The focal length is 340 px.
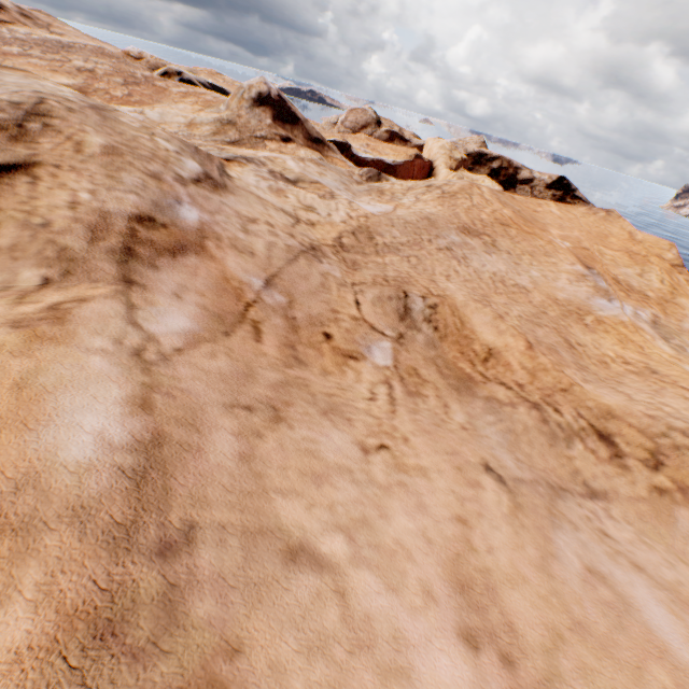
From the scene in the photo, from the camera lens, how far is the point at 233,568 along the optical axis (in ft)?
5.26

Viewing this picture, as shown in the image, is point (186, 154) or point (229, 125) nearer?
point (186, 154)

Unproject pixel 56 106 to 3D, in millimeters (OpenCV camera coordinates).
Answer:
(-4199, -3477, 5023)

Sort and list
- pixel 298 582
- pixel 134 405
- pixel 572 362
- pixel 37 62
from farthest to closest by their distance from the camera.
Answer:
pixel 37 62
pixel 572 362
pixel 134 405
pixel 298 582

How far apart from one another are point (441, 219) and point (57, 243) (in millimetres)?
8657

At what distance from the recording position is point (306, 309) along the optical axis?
17.0 feet

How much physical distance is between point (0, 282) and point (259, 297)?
2547mm

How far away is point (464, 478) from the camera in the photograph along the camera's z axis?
3354 mm

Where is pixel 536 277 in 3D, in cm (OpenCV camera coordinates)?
(476, -167, 854)

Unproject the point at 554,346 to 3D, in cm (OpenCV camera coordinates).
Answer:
(403, 3, 660)

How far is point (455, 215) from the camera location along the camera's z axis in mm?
9883

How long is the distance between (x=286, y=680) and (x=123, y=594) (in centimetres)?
73

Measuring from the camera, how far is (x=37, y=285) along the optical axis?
3230mm

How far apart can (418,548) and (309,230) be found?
250 inches

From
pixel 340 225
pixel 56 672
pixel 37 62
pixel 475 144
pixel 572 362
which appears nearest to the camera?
pixel 56 672

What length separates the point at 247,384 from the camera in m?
3.15

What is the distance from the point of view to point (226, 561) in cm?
162

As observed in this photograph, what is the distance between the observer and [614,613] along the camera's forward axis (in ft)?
8.25

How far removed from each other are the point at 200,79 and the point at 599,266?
2707 cm

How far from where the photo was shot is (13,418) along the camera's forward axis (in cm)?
182

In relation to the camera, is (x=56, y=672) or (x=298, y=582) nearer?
(x=56, y=672)

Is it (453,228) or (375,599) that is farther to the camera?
(453,228)

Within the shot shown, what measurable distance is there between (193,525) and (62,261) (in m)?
3.18
